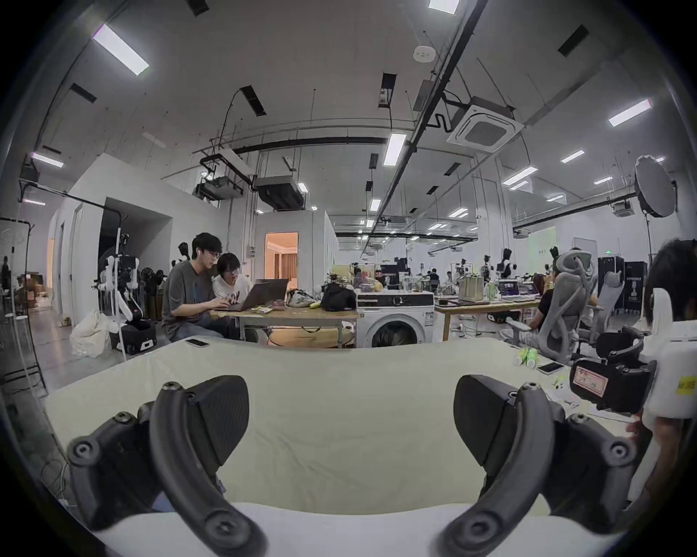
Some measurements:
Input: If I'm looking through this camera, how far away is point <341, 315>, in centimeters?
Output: 124.1 cm
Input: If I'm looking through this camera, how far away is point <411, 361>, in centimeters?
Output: 89.4 cm
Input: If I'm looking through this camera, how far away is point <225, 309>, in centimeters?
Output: 122.6 cm
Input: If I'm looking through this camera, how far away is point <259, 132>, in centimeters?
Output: 449.9 cm
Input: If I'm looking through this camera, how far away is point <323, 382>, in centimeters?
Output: 69.9 cm
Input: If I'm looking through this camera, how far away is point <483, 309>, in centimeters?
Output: 139.1 cm
